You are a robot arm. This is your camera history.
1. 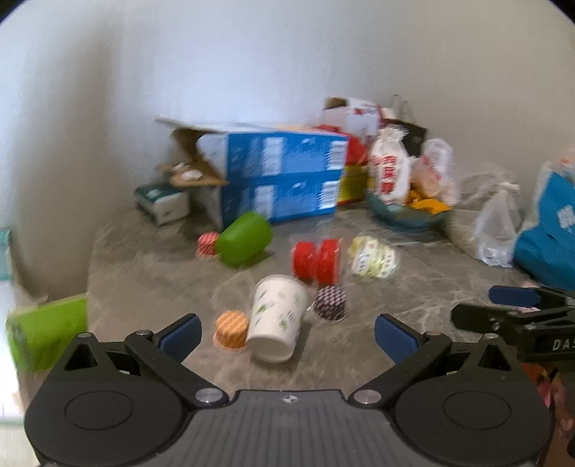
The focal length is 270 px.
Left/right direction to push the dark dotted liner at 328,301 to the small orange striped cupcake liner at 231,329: left.
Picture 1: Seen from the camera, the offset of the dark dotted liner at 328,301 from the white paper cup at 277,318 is 2.5 inches right, 0.2 inches up and 2.7 inches forward.
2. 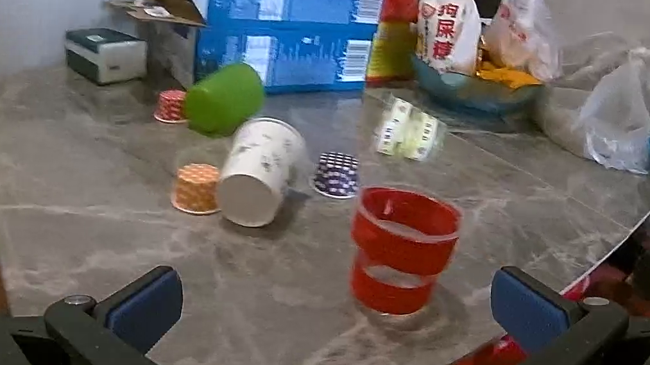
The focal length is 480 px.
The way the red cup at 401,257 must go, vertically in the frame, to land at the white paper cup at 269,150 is up.
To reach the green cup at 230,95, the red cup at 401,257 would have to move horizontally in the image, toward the left.
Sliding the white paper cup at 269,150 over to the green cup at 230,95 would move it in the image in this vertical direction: up.
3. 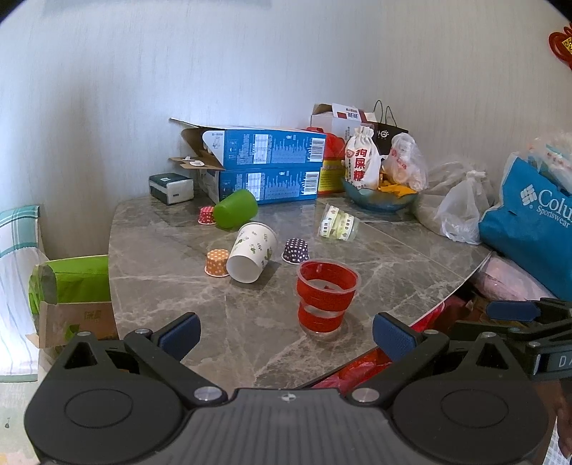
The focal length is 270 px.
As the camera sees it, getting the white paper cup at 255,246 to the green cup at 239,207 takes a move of 2.1 inches left, 3.4 inches up and 6.4 inches forward.
